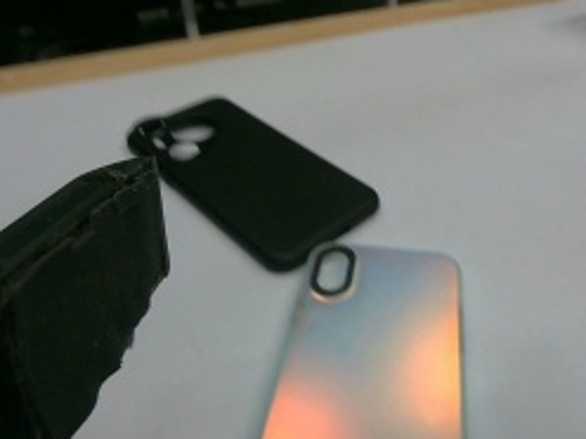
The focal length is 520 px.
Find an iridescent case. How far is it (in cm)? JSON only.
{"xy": [367, 385], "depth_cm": 20.8}
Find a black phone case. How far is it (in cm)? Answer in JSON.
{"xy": [277, 197], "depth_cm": 28.7}
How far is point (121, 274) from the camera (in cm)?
7.4
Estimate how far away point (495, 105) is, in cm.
39.4
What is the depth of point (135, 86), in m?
0.403
